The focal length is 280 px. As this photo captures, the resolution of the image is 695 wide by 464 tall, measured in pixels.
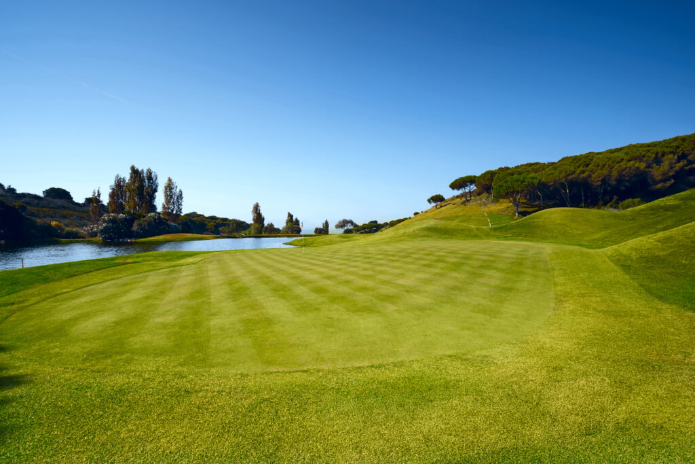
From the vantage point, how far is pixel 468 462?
3.62 meters

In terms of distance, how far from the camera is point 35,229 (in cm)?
7462

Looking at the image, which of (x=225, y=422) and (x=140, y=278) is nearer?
(x=225, y=422)

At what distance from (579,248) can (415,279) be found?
16.9 meters

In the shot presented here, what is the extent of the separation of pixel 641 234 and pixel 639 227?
2.64 metres

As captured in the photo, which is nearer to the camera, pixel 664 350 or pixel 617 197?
pixel 664 350

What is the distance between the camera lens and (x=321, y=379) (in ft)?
17.9

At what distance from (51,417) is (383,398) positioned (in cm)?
551

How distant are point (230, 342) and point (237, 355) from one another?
800mm

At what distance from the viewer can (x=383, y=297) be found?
10.4 meters

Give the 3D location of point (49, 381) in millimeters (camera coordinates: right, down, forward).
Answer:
(-5918, 2969, 5520)

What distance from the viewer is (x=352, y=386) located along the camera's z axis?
5258 millimetres

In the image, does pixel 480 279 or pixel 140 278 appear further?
pixel 140 278

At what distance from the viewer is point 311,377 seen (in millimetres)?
5512

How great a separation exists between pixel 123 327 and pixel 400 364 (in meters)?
7.94

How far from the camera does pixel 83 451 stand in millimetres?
3855

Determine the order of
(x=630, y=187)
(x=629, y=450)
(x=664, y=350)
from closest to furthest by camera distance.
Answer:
1. (x=629, y=450)
2. (x=664, y=350)
3. (x=630, y=187)

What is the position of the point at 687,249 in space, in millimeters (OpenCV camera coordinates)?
(14887, 772, 12141)

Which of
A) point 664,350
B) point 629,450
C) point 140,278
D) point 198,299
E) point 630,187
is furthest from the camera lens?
point 630,187

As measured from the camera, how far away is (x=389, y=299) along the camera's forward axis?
10.2 metres

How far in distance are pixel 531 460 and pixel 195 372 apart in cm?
589

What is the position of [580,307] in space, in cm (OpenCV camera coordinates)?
(799, 258, 951)

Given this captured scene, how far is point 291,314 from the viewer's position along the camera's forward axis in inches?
344
